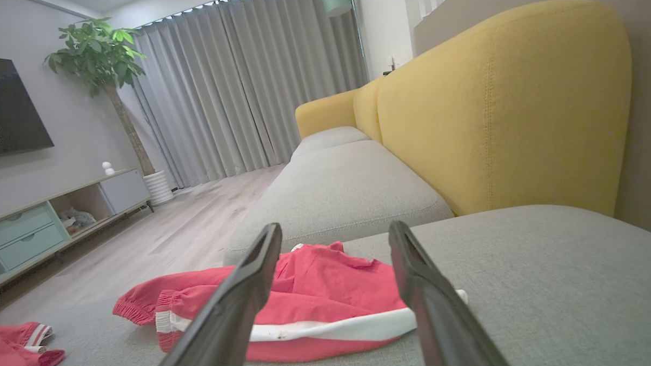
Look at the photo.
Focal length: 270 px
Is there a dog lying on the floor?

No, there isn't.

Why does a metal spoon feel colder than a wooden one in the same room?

Metal conducts heat away from your hand faster than wood does.

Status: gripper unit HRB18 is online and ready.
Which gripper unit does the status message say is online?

The unit that is online is HRB18.

Kindly provide the distance between the point at 321,300 and the yellow backrest at 499,101.

0.47 meters

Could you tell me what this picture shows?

It shows a living room seen from a gripper above a grey and yellow sofa with red and white clothing on it, with a potted plant, curtains and a low cabinet in the background.

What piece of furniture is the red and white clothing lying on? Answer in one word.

Sofa

which one closer to camera, the point at 321,300 or the surface at 89,174?

the point at 321,300

